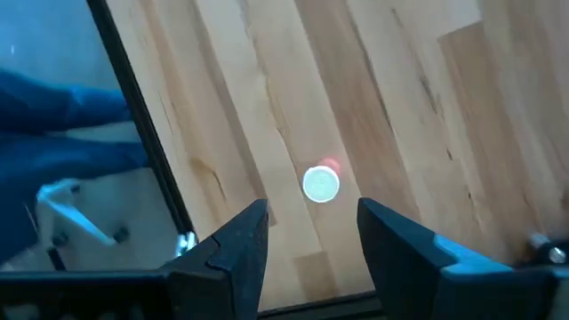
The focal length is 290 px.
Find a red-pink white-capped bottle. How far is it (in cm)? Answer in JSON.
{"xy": [320, 183], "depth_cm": 21.5}
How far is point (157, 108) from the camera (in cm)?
30.7
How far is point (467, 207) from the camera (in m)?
0.26
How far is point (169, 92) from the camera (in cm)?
30.1
